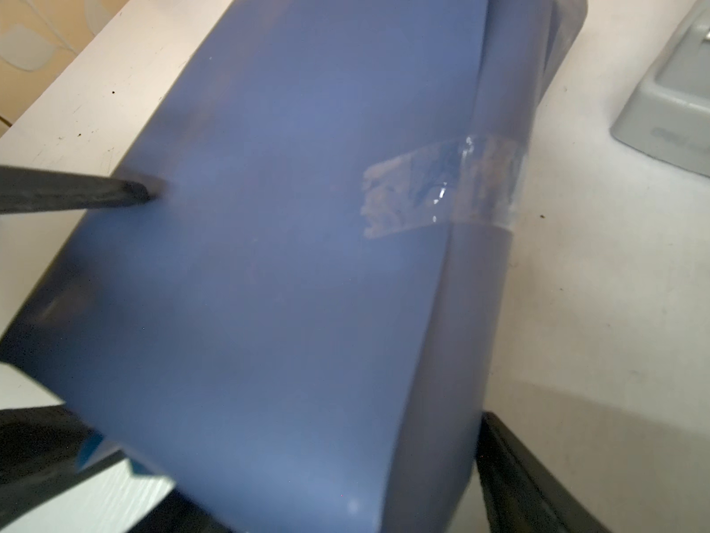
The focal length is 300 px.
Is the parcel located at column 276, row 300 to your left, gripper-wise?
yes
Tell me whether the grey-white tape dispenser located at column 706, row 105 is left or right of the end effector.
Pretty sure it's right.
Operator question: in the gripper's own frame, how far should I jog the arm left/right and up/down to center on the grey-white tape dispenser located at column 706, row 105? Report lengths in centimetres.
Move 12.0 cm to the right and 8.7 cm up.
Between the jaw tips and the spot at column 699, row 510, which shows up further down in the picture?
In the picture, the spot at column 699, row 510 appears further down.
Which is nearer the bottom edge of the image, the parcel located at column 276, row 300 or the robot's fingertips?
The robot's fingertips are closer to the bottom edge than the parcel located at column 276, row 300.
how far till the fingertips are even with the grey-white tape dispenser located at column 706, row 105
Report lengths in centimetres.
5.5 cm or so.
